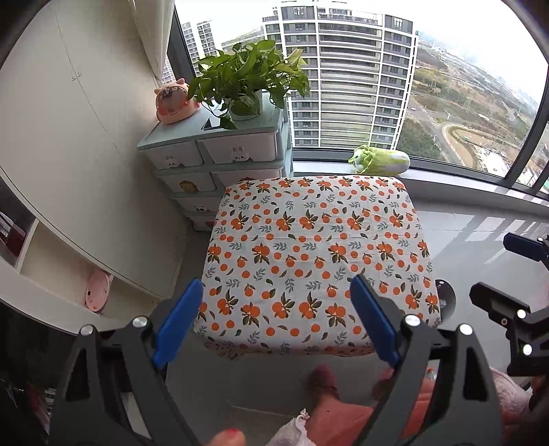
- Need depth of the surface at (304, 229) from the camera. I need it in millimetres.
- 591 millimetres
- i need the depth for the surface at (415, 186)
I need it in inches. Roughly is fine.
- 51 inches
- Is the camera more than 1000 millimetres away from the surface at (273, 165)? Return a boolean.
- false
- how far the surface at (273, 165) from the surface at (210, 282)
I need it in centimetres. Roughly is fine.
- 52 centimetres
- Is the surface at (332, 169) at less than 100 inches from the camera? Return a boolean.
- true
